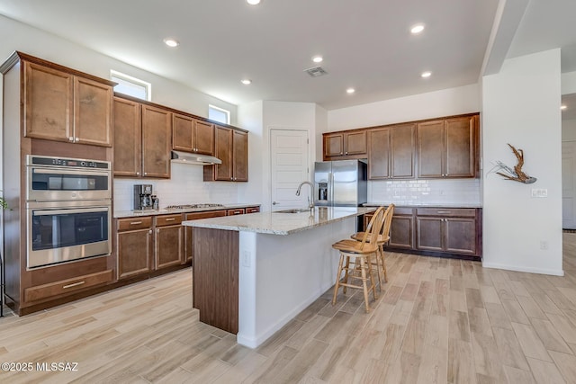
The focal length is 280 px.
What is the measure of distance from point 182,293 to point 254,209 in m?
2.37

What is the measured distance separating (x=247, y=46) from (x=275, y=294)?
296 centimetres

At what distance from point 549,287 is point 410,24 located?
3383 mm

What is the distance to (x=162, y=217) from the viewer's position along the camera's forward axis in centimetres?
367

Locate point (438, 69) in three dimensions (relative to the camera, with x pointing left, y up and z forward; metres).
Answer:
(-2.27, 1.84, 4.18)

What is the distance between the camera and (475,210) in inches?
169

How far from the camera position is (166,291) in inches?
124

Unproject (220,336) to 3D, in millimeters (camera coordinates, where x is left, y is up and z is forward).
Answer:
(533, -1136, 2180)

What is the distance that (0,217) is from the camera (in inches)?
111

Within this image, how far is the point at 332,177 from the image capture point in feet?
17.7

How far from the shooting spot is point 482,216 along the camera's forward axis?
164 inches

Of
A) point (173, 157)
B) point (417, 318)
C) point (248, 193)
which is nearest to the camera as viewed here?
point (417, 318)

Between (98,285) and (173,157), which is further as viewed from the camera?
(173,157)

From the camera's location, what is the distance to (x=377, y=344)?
6.70 feet

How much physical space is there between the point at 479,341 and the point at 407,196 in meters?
3.57

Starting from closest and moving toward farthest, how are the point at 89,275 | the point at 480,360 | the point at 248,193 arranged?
1. the point at 480,360
2. the point at 89,275
3. the point at 248,193

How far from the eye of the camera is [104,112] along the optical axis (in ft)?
10.4

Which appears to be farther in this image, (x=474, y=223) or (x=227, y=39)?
(x=474, y=223)

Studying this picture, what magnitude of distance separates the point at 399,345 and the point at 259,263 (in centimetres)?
118

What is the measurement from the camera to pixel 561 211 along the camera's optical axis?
3684 millimetres

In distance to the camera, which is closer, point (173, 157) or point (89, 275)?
point (89, 275)

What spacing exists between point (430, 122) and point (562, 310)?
3.25 meters

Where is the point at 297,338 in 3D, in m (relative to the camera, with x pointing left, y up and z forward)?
(-0.07, -1.13, 2.14)
